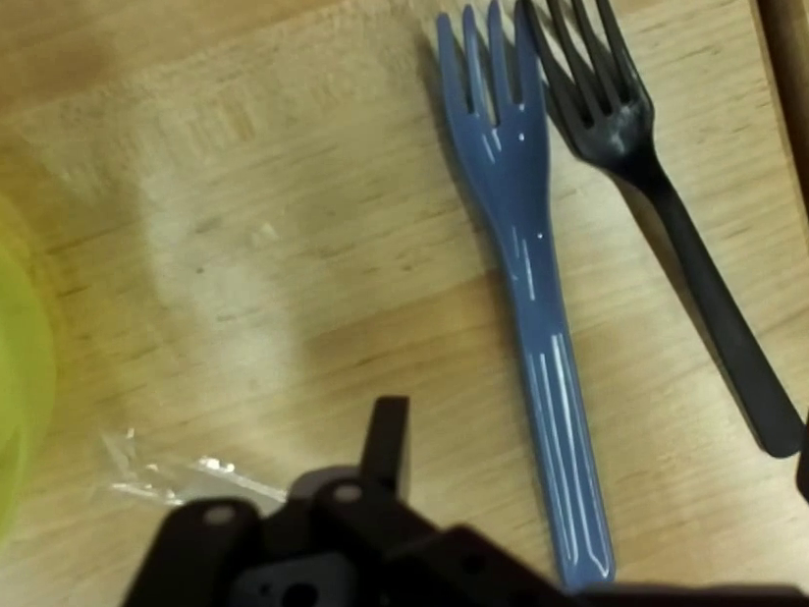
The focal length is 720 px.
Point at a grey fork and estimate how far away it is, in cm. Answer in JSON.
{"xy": [501, 140], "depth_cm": 18.8}
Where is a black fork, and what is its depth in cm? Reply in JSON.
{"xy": [601, 99], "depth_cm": 19.5}
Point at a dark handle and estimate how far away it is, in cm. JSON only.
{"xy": [767, 406], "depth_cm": 21.9}
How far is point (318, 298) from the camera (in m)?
0.197
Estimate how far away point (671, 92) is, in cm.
20.1
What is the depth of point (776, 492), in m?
0.230
